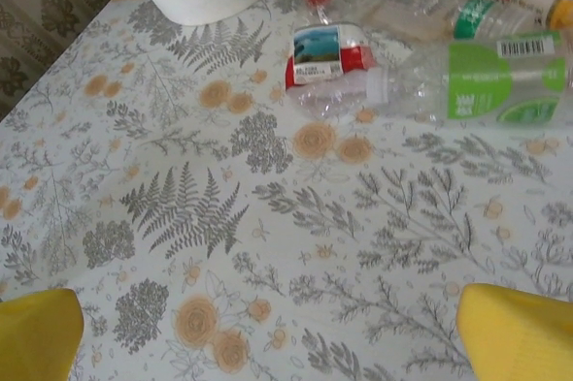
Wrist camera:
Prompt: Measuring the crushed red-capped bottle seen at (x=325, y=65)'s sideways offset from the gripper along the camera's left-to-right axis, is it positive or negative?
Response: positive

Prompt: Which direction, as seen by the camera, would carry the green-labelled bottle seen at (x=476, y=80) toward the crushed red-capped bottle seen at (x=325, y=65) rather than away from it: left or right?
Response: left

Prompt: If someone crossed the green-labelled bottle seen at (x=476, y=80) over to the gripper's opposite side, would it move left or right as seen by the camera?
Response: left

